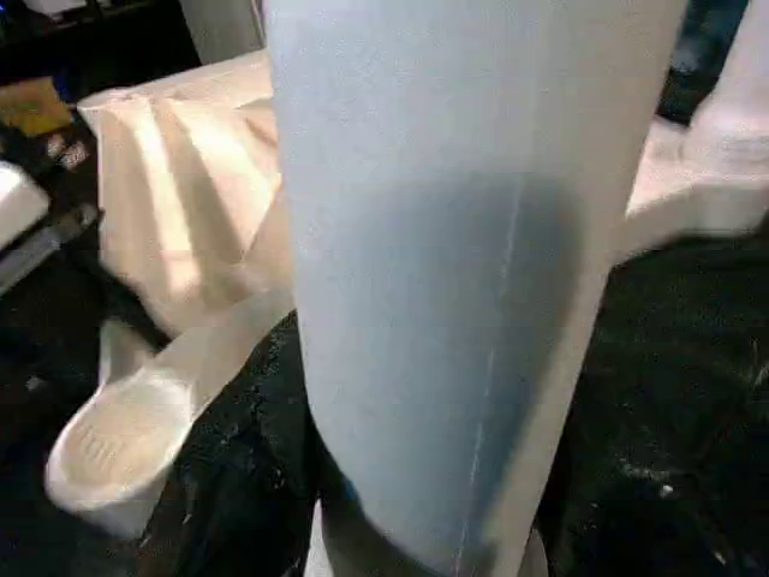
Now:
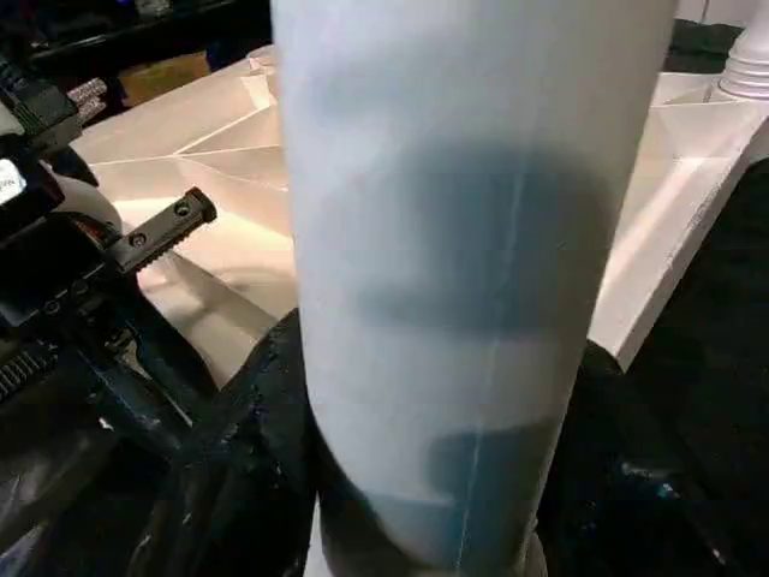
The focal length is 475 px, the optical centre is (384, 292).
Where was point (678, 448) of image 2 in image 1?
on the gripper
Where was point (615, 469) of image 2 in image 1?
on the gripper
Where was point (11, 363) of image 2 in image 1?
out of view
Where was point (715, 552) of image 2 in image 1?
on the gripper
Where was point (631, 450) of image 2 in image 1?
on the gripper
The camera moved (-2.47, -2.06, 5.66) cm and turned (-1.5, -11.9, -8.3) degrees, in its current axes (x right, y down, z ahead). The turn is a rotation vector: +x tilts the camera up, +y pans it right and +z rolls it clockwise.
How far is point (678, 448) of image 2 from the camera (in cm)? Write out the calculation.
In image 1: it moves with the camera, so can't triangulate
Depth by eye ≈ 6.3 cm
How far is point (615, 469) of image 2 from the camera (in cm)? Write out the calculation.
In image 1: it moves with the camera, so can't triangulate
Depth by eye ≈ 6.2 cm
